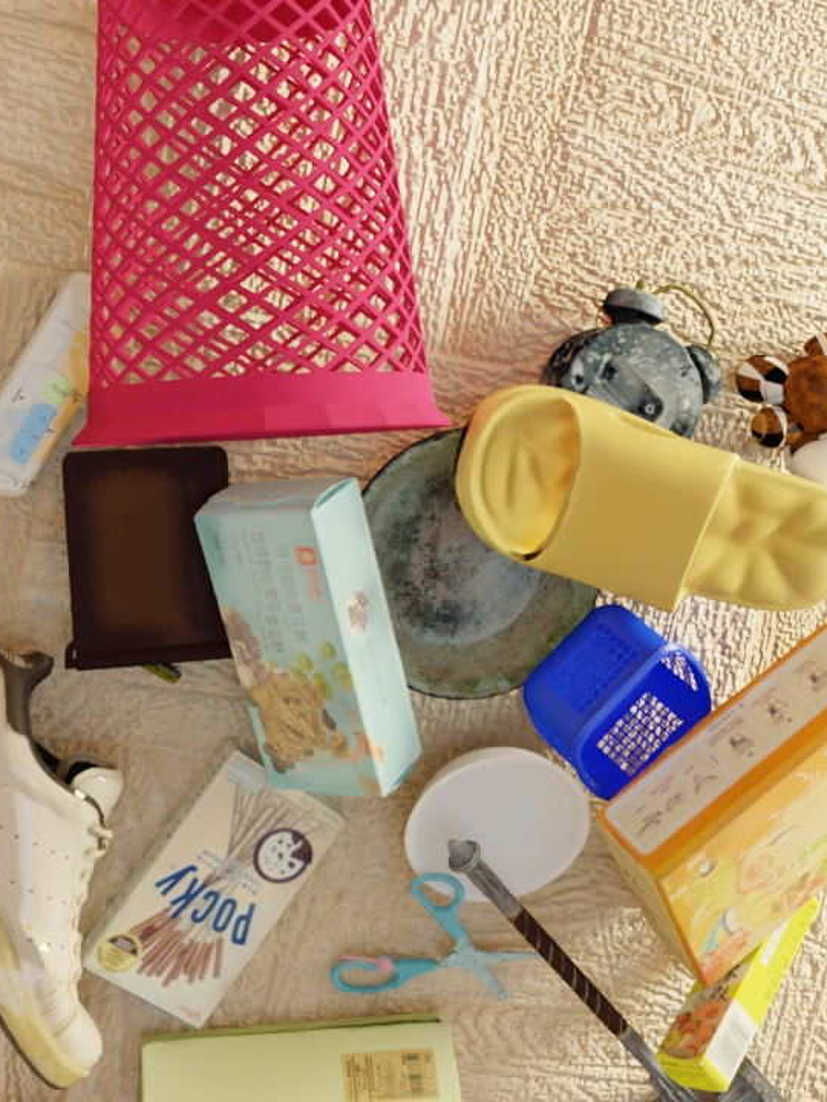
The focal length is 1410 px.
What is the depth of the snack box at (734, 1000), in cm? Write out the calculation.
Edges: (812, 899), (715, 1092)
Actual size across the view ≈ 13.5 cm
Size in the image = √((812 - 715)² + (1092 - 899)²) = 216 px
Depth = focal length · actual size / size in the image = 1410 · 13.5 / 216 = 88.1 cm
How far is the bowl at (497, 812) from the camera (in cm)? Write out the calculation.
Edges: (405, 825), (590, 825)
Actual size across the view ≈ 11.0 cm
Size in the image = 590 - 405 = 185 px
Depth = focal length · actual size / size in the image = 1410 · 11.0 / 185 = 83.8 cm
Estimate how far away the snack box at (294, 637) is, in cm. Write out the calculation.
Edges: (271, 479), (350, 796)
Actual size across the view ≈ 17.6 cm
Size in the image = √((350 - 271)² + (796 - 479)²) = 327 px
Depth = focal length · actual size / size in the image = 1410 · 17.6 / 327 = 75.9 cm
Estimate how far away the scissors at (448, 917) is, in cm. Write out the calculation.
Edges: (339, 958), (532, 958)
Actual size across the view ≈ 11.7 cm
Size in the image = 532 - 339 = 193 px
Depth = focal length · actual size / size in the image = 1410 · 11.7 / 193 = 85.5 cm
